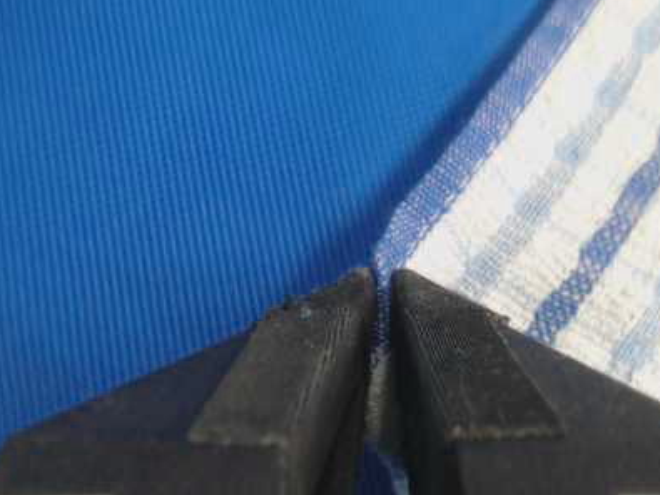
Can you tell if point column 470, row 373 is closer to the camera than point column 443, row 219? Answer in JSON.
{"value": true}

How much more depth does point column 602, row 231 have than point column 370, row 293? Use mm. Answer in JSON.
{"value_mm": 23}

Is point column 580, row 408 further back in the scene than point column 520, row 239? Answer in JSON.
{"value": false}

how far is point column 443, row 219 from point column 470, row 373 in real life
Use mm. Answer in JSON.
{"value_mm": 64}

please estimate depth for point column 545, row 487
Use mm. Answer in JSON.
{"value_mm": 81}

